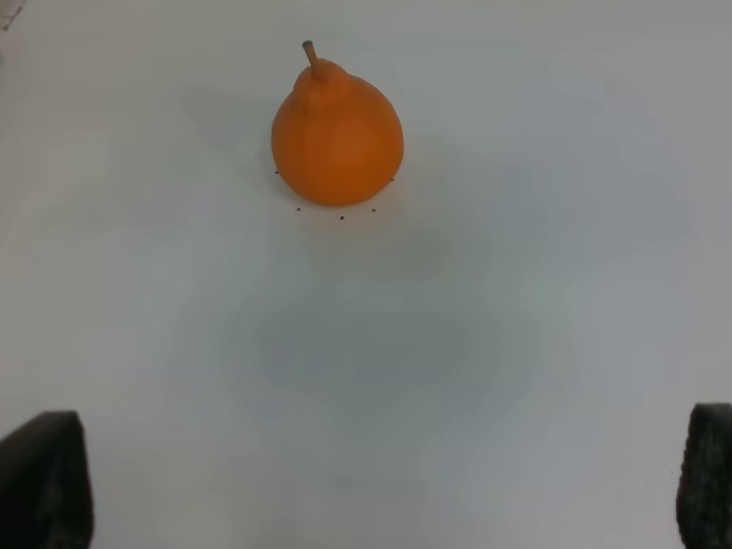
(1) Not the pixel distance, the real one: how far is the point at 364,146 from the point at 692,245? Report lengths in m. Leave out the unit.
Solution: 0.202
(2) How far off is the point at 566,479 from whoever took this picture? Report lengths in m. Leave out the unit.
Solution: 0.379
(3) Camera-to-point at 706,70 range? Report lengths in m. Leave out the unit.
Solution: 0.565
(4) Report the depth value at the point at 692,245. Report lengths in m. Leave out the unit.
Solution: 0.467
(5) Determine the distance from the point at 566,479 to the point at 706,70. Report lengths in m. Leave out the unit.
Solution: 0.340
